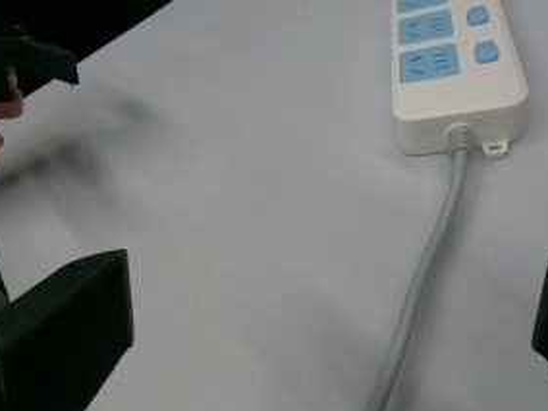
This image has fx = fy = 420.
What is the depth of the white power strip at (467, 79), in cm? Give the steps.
True size ≈ 7.1 cm
Endpoints: (392, 79), (523, 79)
Apparent size = 523 − 392 = 131 px
Distance = focal length × true size ÷ apparent size = 420 × 7.1 ÷ 131 = 22.8 cm
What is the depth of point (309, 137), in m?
0.293
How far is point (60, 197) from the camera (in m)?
0.352
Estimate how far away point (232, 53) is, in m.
0.407
